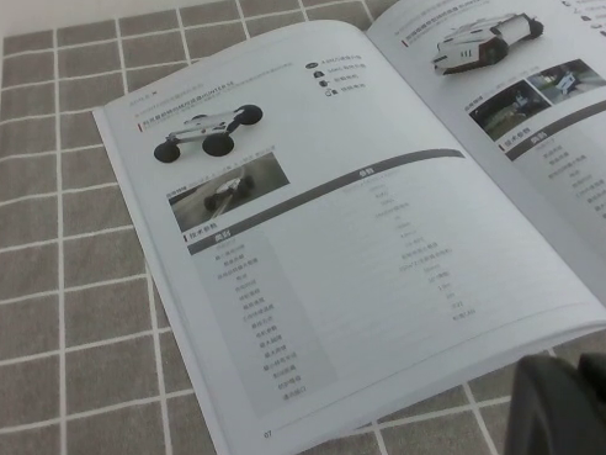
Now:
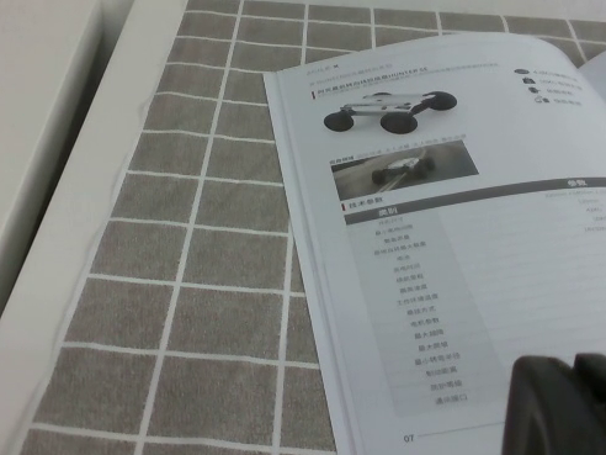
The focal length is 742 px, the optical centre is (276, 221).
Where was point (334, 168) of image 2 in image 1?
[171, 201]
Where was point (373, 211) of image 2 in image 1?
[211, 237]
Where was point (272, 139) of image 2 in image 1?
[115, 181]
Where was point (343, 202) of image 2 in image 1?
[184, 234]
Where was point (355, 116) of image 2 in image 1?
[180, 144]
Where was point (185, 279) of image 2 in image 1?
[67, 344]
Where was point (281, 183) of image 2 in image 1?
[131, 224]
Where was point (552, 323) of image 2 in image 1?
[359, 308]
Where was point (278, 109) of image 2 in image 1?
[114, 146]
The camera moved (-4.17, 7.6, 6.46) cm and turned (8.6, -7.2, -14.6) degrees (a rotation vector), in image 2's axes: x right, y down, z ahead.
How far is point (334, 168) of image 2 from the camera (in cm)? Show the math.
Match in image 1: (171, 201)
Lens distortion: small
With the camera's turn undone = (171, 201) rotated by (-8.6, 7.2, 14.6) degrees = (258, 297)
Disparity in y = 297 - 168 = 129 px
Pixels from centre = 297 - 221 = 76 px
Depth = (focal length × move down - pixels from centre × move ahead) / disparity = (742 × 7.6 - 76 × 6.46) / 129 = (5639.2 - 490.96) / 129 = 5148.24 / 129 = 39.9 cm
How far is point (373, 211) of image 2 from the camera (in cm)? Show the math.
Match in image 1: (211, 237)
Lens distortion: small
With the camera's turn undone = (211, 237) rotated by (-8.6, 7.2, 14.6) degrees = (287, 343)
Disparity in y = 343 - 211 = 132 px
Pixels from centre = 343 - 221 = 122 px
Depth = (focal length × move down - pixels from centre × move ahead) / disparity = (742 × 7.6 - 122 × 6.46) / 132 = (5639.2 - 788.12) / 132 = 4851.08 / 132 = 36.8 cm
